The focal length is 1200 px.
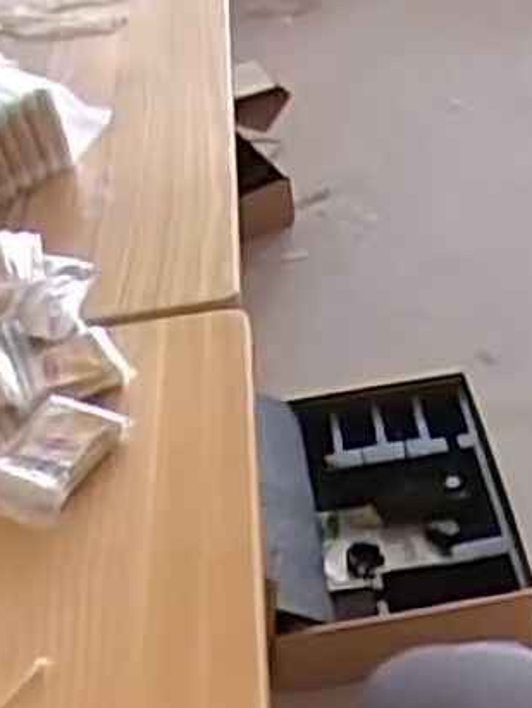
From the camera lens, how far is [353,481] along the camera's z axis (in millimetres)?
1349

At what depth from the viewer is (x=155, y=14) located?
4.441 ft

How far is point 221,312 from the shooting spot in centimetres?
84.5

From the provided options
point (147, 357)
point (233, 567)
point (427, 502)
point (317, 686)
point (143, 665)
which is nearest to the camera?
point (143, 665)

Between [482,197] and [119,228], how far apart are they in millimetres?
982

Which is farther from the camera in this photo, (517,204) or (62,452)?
(517,204)

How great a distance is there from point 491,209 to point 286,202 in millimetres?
334

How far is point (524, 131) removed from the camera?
6.502 feet

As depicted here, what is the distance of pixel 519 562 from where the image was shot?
1.209 meters

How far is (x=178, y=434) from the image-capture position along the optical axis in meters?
0.752

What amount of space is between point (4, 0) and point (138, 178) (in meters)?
0.436

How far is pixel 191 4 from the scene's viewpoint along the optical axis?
141.7cm

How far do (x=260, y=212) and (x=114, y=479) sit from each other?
44.91 inches

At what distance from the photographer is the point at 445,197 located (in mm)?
1909

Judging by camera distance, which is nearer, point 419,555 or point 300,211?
point 419,555

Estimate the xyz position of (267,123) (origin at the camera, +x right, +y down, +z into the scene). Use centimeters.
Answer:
(0.3, -38.6, 199.2)

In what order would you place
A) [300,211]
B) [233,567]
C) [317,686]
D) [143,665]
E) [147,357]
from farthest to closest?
1. [300,211]
2. [317,686]
3. [147,357]
4. [233,567]
5. [143,665]

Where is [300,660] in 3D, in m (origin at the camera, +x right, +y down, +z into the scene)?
(0.034, 0.295, 1.163)

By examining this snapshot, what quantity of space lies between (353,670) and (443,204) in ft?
3.047

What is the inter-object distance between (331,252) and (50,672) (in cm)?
126.8

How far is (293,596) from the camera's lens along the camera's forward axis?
3.828 feet

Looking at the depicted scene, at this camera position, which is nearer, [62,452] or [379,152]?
[62,452]

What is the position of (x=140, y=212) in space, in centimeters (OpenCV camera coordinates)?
(-11.5, -13.0, 109.9)
